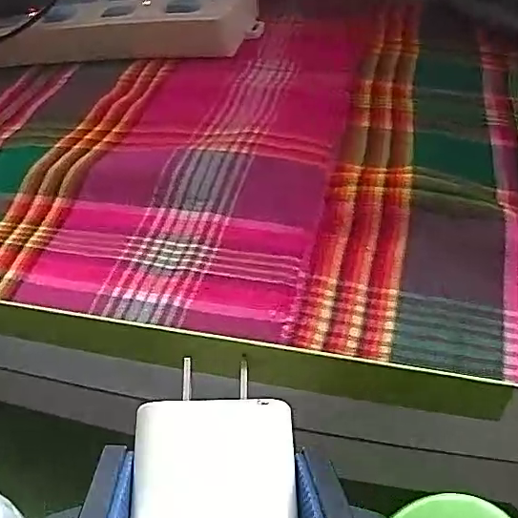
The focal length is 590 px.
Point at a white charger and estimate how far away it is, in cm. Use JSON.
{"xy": [214, 466], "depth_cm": 11.2}
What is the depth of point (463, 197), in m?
0.21
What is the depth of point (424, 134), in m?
0.24
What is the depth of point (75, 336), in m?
0.15
